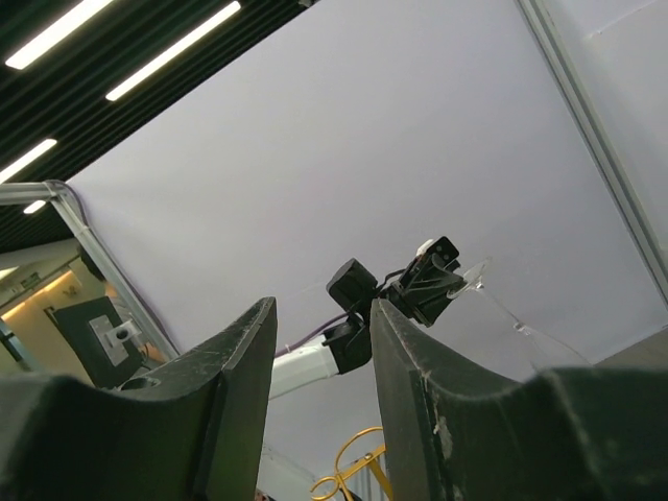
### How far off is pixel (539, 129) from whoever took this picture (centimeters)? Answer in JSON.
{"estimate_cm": 82.7}

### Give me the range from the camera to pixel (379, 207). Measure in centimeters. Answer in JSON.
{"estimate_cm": 87.5}

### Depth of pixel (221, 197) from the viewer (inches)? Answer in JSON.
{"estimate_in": 35.0}

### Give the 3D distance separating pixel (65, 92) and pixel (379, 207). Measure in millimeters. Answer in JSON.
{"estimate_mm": 2611}

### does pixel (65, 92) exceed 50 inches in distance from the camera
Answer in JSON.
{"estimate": true}

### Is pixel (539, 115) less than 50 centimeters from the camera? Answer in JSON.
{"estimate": false}

